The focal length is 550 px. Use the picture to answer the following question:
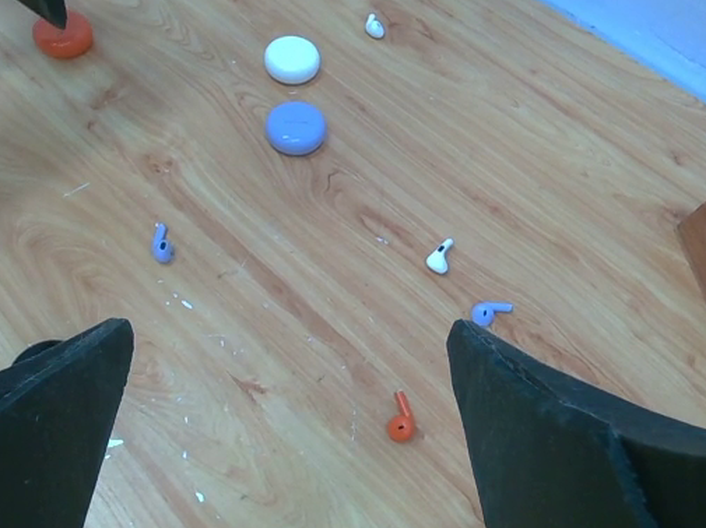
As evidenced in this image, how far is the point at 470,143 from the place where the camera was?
1.577 feet

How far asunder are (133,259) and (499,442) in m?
0.33

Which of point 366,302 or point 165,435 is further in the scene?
point 366,302

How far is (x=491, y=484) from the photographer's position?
0.12 m

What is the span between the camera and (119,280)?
0.37 m

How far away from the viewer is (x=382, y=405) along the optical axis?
0.36 metres

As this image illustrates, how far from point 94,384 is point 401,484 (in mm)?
256

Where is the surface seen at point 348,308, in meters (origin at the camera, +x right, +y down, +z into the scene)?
(-0.004, 0.031, 0.388)

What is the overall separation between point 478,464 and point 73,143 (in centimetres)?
41.5

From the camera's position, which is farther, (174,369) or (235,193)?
(235,193)

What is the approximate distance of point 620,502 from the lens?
7.2 cm

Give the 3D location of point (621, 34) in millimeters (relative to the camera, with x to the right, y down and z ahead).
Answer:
(281, -242, 589)

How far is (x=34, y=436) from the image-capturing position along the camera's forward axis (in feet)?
0.31

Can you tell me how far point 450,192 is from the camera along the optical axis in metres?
0.45

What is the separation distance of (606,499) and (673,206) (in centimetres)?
47.6

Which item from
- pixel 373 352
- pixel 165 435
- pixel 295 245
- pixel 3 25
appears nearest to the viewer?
pixel 165 435

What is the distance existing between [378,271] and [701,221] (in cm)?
25.6

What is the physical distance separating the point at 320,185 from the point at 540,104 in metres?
0.23

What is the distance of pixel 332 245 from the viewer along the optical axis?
1.347 ft

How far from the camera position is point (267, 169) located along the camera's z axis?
436 mm

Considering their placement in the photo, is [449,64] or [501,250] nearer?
[501,250]

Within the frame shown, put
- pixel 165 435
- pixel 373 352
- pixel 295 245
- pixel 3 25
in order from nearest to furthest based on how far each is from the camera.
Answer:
pixel 165 435 < pixel 373 352 < pixel 295 245 < pixel 3 25

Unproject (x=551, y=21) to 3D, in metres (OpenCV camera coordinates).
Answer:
(0.207, -0.254, 0.581)
